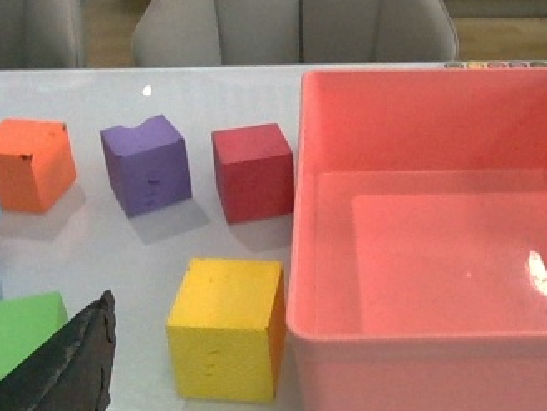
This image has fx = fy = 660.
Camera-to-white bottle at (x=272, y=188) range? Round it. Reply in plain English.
There isn't a white bottle in this view.
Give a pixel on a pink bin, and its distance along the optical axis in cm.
(x=507, y=253), 51 centimetres
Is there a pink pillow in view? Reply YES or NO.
NO.
